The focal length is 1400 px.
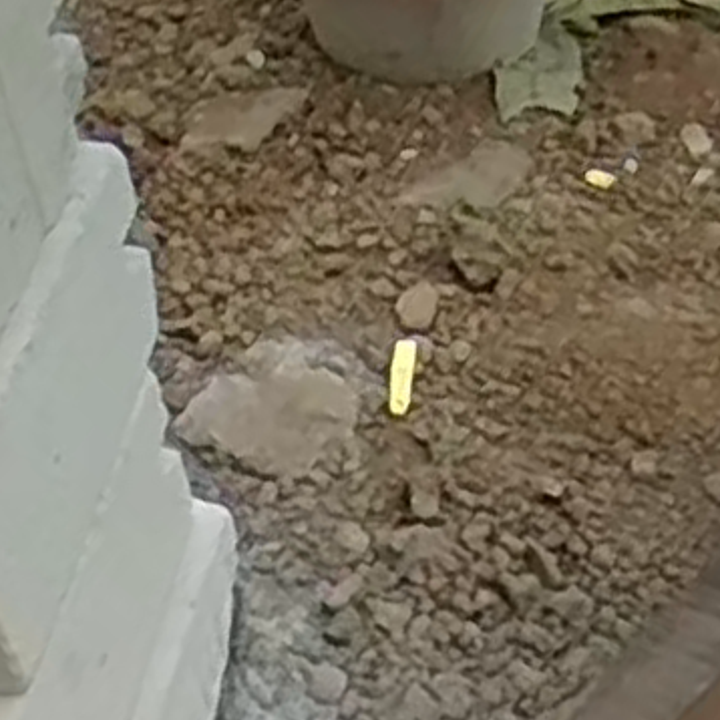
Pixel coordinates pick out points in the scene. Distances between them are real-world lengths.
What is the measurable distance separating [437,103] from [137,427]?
2.005 ft

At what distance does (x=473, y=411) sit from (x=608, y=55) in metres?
0.430

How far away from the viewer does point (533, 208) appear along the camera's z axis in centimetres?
100.3

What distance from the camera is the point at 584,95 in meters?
1.134

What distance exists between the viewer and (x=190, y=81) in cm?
117.7

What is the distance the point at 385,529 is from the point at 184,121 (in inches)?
17.71

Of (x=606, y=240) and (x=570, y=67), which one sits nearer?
(x=606, y=240)

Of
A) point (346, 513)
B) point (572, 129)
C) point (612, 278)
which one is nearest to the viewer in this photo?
point (346, 513)

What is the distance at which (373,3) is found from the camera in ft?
3.593

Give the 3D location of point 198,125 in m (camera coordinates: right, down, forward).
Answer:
(-0.129, -0.187, 1.105)

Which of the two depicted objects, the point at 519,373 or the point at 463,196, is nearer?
the point at 519,373

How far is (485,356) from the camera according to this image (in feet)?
2.935

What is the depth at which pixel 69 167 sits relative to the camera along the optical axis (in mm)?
537

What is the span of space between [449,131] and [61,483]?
653 mm

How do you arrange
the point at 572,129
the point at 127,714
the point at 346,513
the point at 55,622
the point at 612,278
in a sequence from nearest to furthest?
the point at 55,622, the point at 127,714, the point at 346,513, the point at 612,278, the point at 572,129

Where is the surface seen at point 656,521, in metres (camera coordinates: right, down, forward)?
(0.170, 0.093, 0.816)

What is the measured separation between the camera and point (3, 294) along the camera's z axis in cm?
48.0

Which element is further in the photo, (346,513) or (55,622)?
(346,513)

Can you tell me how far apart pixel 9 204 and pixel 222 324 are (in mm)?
464

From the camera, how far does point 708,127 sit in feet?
3.582

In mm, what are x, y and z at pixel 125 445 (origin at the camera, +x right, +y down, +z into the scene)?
(-97, 35, 576)

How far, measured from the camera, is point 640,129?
1.080m

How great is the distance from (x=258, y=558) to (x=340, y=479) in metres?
0.073
